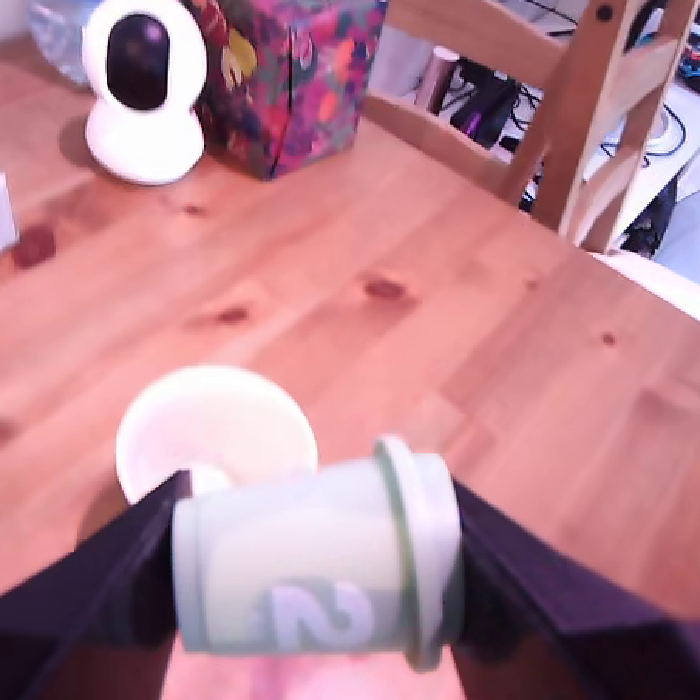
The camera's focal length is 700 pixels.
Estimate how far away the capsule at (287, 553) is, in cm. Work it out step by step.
True size ≈ 4.2 cm
Opposite edges: (172, 553), (459, 553)
Size in the image = 459 - 172 = 287 px
Depth = focal length · true size / size in the image = 700 · 4.2 / 287 = 10.2 cm
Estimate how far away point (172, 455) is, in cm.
33.7
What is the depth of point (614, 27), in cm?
60.4
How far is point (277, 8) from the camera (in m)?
0.45
